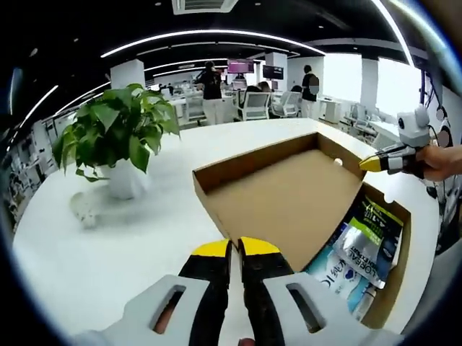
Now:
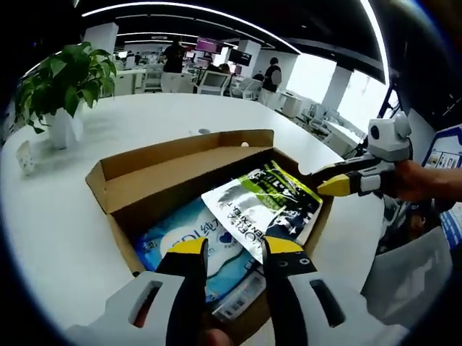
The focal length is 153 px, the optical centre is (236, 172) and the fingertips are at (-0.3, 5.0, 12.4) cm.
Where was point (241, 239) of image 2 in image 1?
[363, 272]
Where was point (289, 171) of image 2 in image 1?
[379, 202]
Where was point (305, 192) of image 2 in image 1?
[392, 219]
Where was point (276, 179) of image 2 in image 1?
[373, 214]
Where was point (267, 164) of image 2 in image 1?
[364, 201]
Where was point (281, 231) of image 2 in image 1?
[383, 258]
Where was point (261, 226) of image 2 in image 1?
[373, 258]
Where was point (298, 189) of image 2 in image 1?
[388, 219]
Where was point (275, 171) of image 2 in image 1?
[371, 206]
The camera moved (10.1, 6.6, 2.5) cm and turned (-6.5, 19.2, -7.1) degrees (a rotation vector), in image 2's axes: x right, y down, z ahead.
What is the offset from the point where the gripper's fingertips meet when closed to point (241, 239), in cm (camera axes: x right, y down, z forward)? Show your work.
Match in image 1: (363, 272)
Lens distortion: too large to triangulate
Depth: about 15.4 cm
Right of the camera: about 0.6 cm
Down from the camera: about 7.3 cm
From the fingertips = (right, down, depth) - fingertips = (0.6, 7.3, 15.4) - (-0.3, 5.0, 12.4) = (0.9, 2.3, 3.0) cm
Between the fingers? no
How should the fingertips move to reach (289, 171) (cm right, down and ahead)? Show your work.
Match in image 1: (379, 202)
Lens distortion: too large to triangulate
Depth: about 28.2 cm
Right of the camera: about 10.3 cm
Down from the camera: about -0.2 cm
From the fingertips = (right, down, depth) - fingertips = (10.3, -0.2, 28.2) - (-0.3, 5.0, 12.4) = (10.6, -5.2, 15.8) cm
Between the fingers? no
